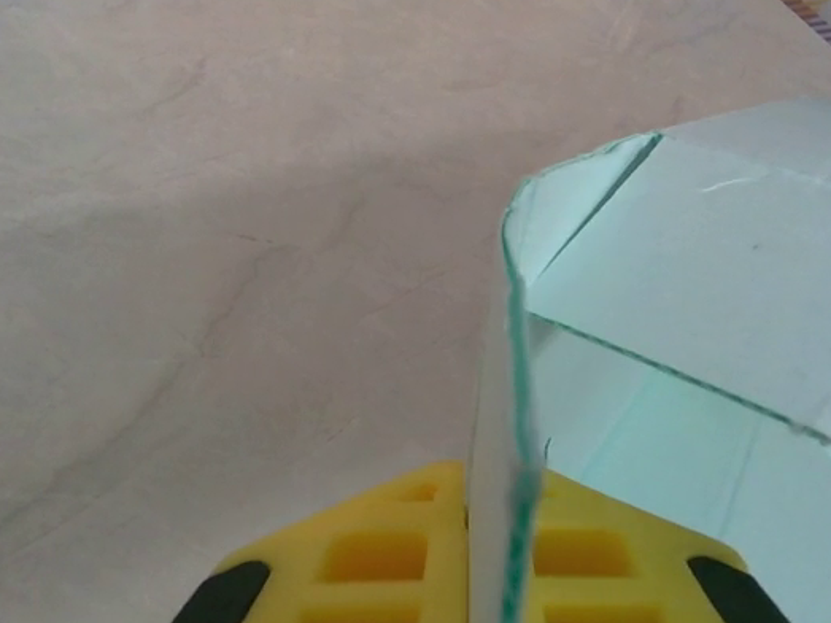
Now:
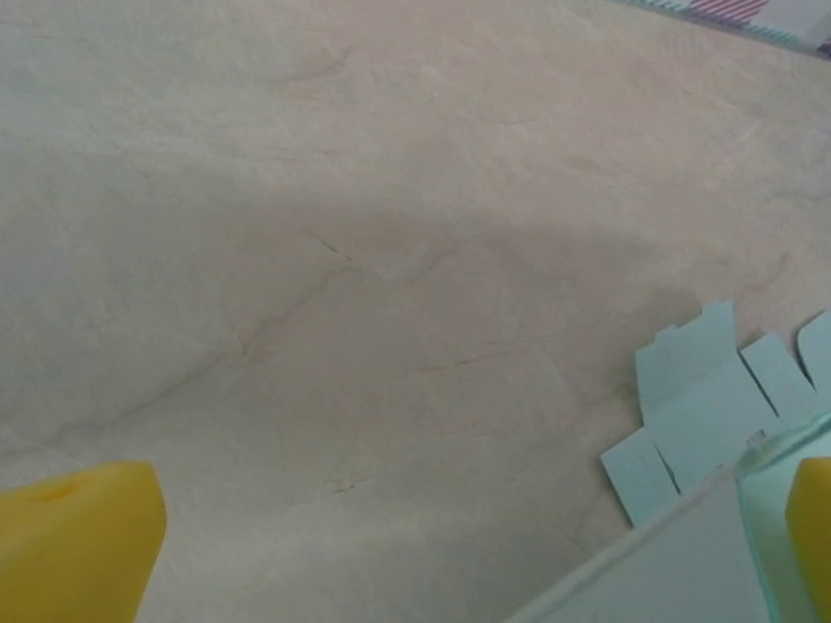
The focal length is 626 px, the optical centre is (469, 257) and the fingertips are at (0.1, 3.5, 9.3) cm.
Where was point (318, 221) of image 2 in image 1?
[229, 219]
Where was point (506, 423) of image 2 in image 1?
[463, 330]
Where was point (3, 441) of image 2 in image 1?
[8, 501]
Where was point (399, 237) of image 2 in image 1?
[309, 207]
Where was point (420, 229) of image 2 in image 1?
[326, 193]
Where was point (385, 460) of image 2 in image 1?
[363, 398]
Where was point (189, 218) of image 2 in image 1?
[107, 258]
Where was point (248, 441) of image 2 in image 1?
[232, 425]
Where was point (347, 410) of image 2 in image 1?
[313, 370]
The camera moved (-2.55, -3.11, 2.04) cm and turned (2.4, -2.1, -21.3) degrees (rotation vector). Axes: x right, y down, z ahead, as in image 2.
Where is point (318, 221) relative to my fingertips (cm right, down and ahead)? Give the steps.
Same point in image 1: (229, 219)
Lens distortion: small
With the camera's turn undone = (229, 219) rotated by (-2.4, 2.1, 21.3) degrees = (280, 166)
Shift in y = 166 − 221 = -55 px
Pixels from centre = 166 − 257 = -91 px
Depth = (focal length × move down − pixels from centre × move ahead) / shift = (626 × (-3.11) − (-91) × 2.04) / (-55) = (-1946.86 − (-185.64)) / (-55) = -1761.22 / (-55) = 32.0 cm
Right of the camera = (x − centre x) × depth / focal length = (318 − 469) × 32.0 / 626 = -7.7 cm
Down from the camera = (y − centre y) × depth / focal length = (221 − 257) × 32.0 / 626 = -1.8 cm
Offset = (right, down, depth) − fingertips = (-7.7, -1.8, 32.0) − (0.1, 3.5, 9.3) = (-7.8, -5.3, 22.7) cm
Would closing now pinch that exact spot? no
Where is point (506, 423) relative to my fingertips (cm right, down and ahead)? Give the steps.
Same point in image 1: (463, 330)
Lens distortion: small
With the camera's turn undone = (463, 330) rotated by (-2.4, 2.1, 21.3) degrees = (454, 353)
Shift in y = 353 − 423 = -70 px
Pixels from centre = 353 − 257 = 96 px
Depth = (focal length × move down − pixels from centre × move ahead) / shift = (626 × (-3.11) − 96 × 2.04) / (-70) = (-1946.86 − 195.84) / (-70) = -2142.7 / (-70) = 30.6 cm
Right of the camera = (x − centre x) × depth / focal length = (506 − 469) × 30.6 / 626 = 1.8 cm
Down from the camera = (y − centre y) × depth / focal length = (423 − 257) × 30.6 / 626 = 8.1 cm
Offset = (right, down, depth) − fingertips = (1.8, 8.1, 30.6) − (0.1, 3.5, 9.3) = (1.7, 4.6, 21.3) cm
Would closing now pinch that exact spot? no
